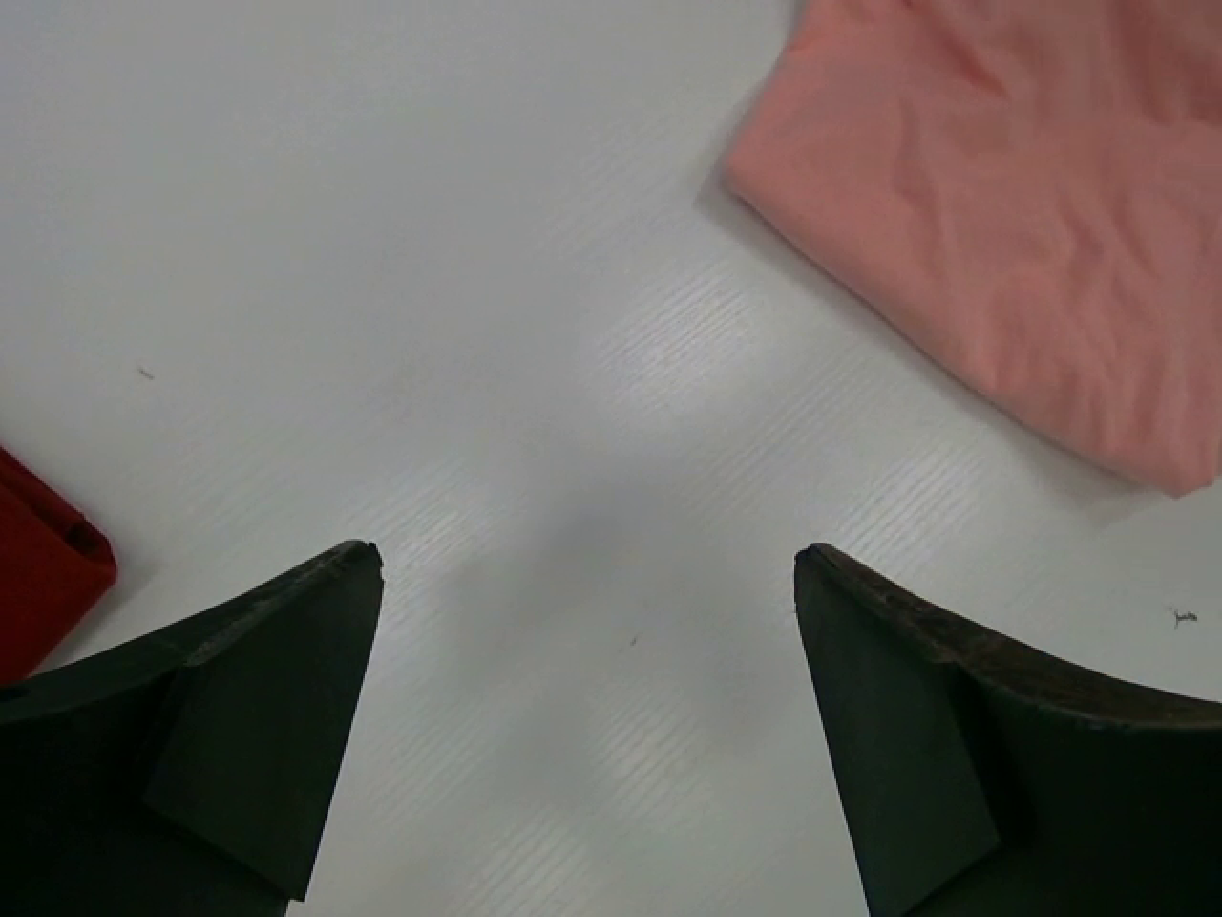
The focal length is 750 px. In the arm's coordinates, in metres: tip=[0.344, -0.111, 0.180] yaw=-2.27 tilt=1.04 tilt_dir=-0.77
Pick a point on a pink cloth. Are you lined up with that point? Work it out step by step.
Pink cloth: at (999, 167)
Spot straight below the gripper: (559, 566)
Error right in the image ≈ 0.185 m
Error up in the image ≈ 0.166 m
Image right, in the arm's axes = (cos(yaw), sin(yaw)) = (cos(-2.27), sin(-2.27)) = (-0.644, -0.765)
Image up, in the arm's axes = (-sin(yaw), cos(yaw)) = (0.765, -0.644)
Move = error right × image right + error up × image up = 0.185 × (-0.644, -0.765) + 0.166 × (0.765, -0.644) = (0.008, -0.248) m
New position = tip + move = (0.344, -0.111) + (0.008, -0.248) = (0.352, -0.359) m
Distance to move = √(0.008² + (-0.248)²) = 0.248 m
Lined up (within 0.02 m)? 0.248 ≥ 0.02, so no
